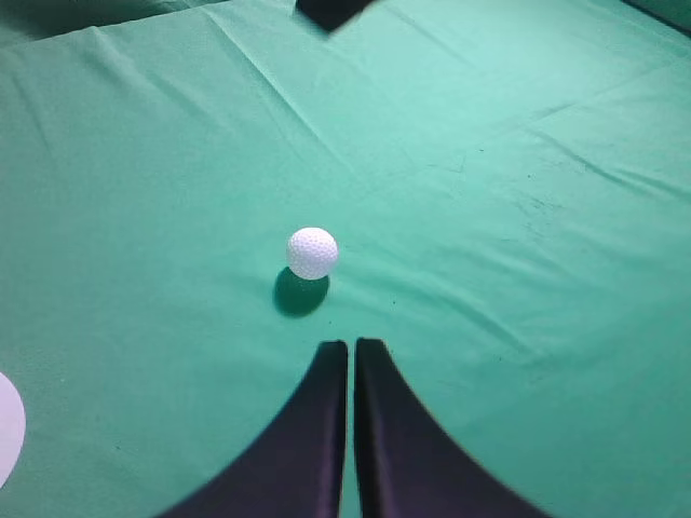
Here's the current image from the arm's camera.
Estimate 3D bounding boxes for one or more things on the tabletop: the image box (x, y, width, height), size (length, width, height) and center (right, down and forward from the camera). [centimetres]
- white golf ball: [287, 228, 52, 53], [3.6, 3.3, 3.9], [-2.6, 0.2, 40.0] cm

